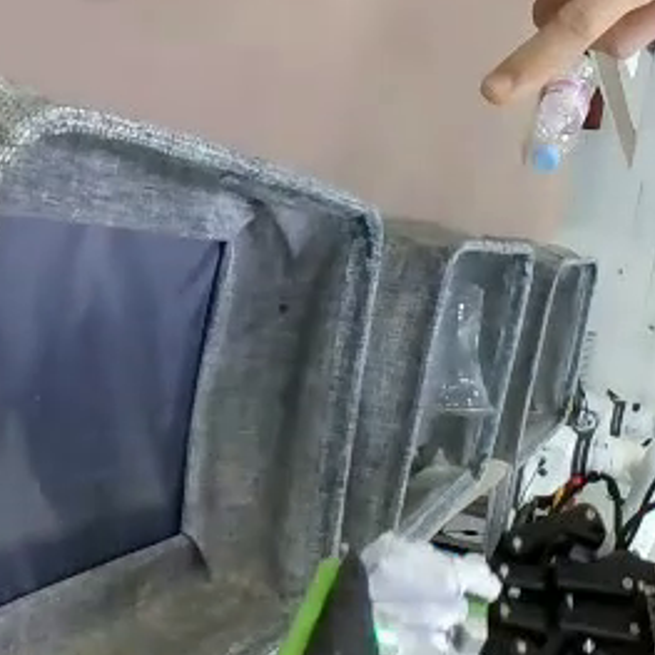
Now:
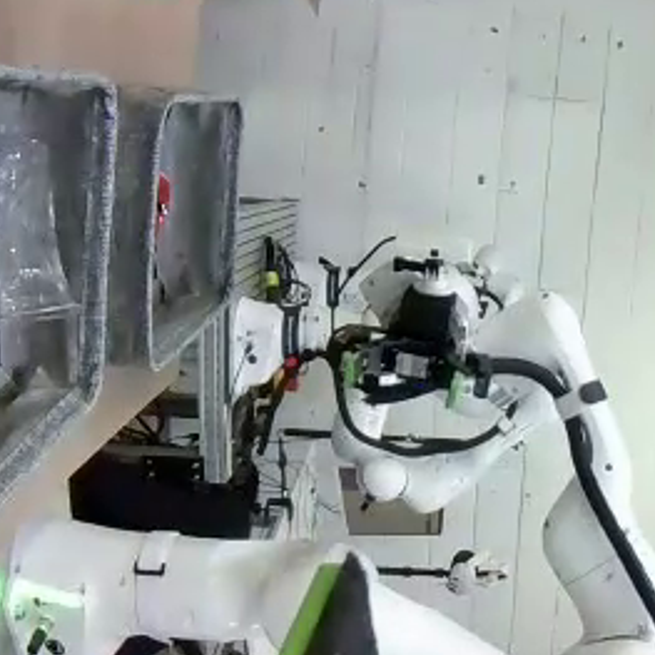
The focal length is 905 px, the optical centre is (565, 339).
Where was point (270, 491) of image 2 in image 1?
hidden
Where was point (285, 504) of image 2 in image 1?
hidden
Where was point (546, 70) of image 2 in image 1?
out of view
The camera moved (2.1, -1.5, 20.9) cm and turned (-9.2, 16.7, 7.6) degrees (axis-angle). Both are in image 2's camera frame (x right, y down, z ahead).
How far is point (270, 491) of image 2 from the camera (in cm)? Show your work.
In image 1: hidden, so can't triangulate
Depth by eye ≈ 243.6 cm
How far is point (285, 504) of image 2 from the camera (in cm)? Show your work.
In image 1: hidden, so can't triangulate
Depth by eye ≈ 247.1 cm
